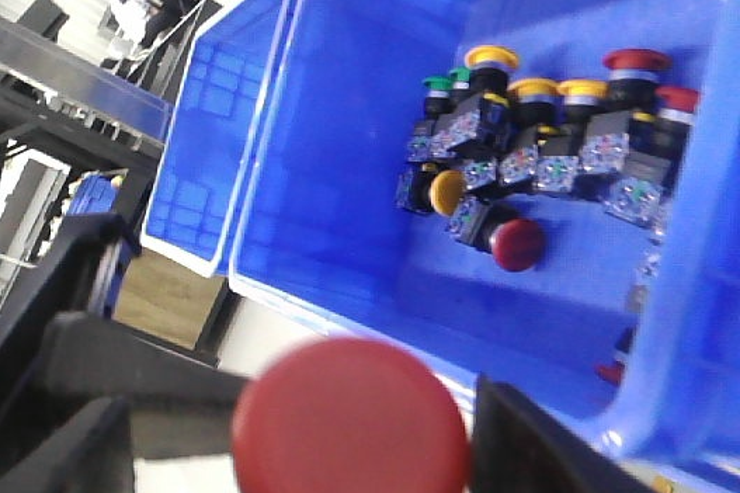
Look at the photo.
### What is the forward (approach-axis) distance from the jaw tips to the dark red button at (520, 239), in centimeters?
The dark red button at (520, 239): 35.8 centimeters.

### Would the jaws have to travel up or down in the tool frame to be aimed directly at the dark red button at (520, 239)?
In the end effector's frame, the vertical direction toward the dark red button at (520, 239) is down.

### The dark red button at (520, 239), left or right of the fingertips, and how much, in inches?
6.2 inches right to line up with the dark red button at (520, 239).

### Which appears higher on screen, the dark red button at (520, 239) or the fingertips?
In the camera image, the dark red button at (520, 239) appears higher than the fingertips.

